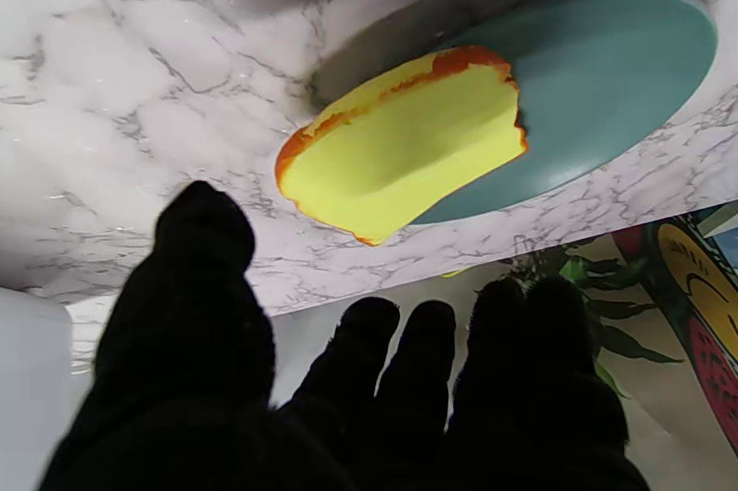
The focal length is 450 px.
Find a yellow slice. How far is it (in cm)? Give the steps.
Location: (417, 132)
Edge pixels: (300, 208), (510, 76)
Size in pixels = sqrt((510 - 300)**2 + (208 - 76)**2) = 248 px
Physical size ~ 9.6 cm
Distance from the camera = focal length * physical size / size in pixels = 450 * 9.6 / 248 = 17.4 cm
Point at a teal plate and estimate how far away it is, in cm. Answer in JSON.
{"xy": [609, 50], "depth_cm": 17.5}
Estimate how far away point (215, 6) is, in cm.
13.2
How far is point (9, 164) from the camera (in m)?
0.17
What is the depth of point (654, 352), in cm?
72.6
